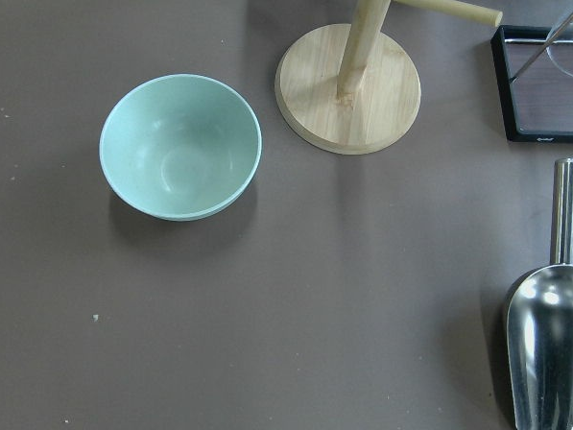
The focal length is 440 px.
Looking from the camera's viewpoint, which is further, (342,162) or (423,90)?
(423,90)

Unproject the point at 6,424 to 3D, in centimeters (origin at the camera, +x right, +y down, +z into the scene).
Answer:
(-22.1, 16.6, 34.8)

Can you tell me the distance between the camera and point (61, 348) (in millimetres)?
368

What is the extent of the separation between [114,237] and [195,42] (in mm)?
222

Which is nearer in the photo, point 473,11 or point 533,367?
point 473,11

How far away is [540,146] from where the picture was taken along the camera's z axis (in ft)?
1.483

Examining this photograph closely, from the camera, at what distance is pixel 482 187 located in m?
0.434

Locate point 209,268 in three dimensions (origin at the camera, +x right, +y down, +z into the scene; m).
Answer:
(-0.068, 0.047, 0.395)

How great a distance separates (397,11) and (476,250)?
279 mm

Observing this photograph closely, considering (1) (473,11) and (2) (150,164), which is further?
(2) (150,164)

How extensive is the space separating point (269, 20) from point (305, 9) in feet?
0.143

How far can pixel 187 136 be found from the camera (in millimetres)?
417

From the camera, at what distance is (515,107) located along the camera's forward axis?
44.4cm

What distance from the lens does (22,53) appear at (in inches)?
17.85

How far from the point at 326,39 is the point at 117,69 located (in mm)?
218

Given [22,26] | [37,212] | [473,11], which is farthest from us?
[22,26]

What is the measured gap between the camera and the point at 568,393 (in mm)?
353

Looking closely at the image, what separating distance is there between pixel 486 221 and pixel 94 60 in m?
0.422

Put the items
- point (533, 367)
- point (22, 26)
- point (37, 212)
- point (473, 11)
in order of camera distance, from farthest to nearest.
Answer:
1. point (22, 26)
2. point (37, 212)
3. point (533, 367)
4. point (473, 11)

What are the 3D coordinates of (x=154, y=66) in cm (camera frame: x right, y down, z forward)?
(-13.7, -15.3, 45.7)

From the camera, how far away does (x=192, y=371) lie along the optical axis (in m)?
0.368

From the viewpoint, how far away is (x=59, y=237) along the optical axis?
0.397m

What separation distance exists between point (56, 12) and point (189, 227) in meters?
0.286
